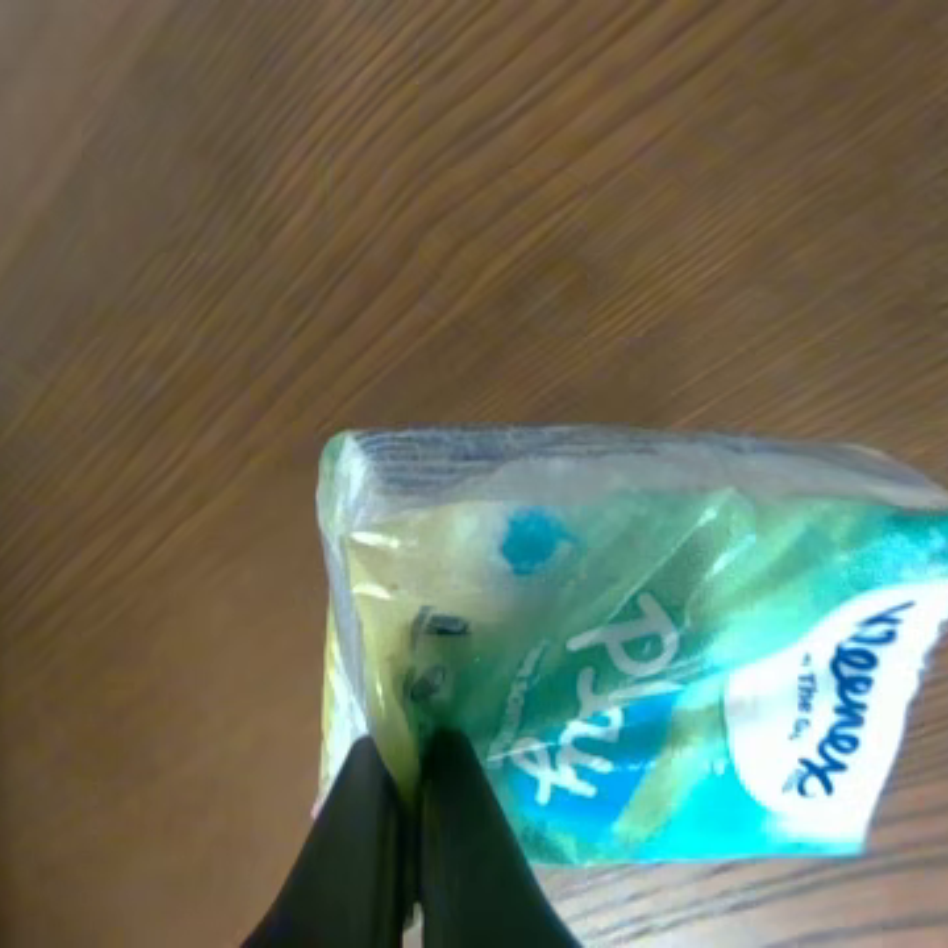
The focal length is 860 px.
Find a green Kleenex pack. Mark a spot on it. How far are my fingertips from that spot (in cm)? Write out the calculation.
Where the fingertips would meet: at (412, 778), depth ~ 9.5 cm
Green Kleenex pack: at (649, 604), depth ~ 8.5 cm
Forward = object depth - fingertip depth = 8.5 - 9.5 = -1.0 cm
Right of the fingertips ~ 2.4 cm
Down from the fingertips ~ -2.1 cm
Distance = sqrt(forward**2 + right**2 + down**2) = sqrt((-1.0)**2 + 2.4**2 + (-2.1)**2) = 3.3 cm
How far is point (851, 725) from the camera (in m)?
0.10
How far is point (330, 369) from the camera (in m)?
0.21
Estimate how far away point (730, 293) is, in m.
0.15
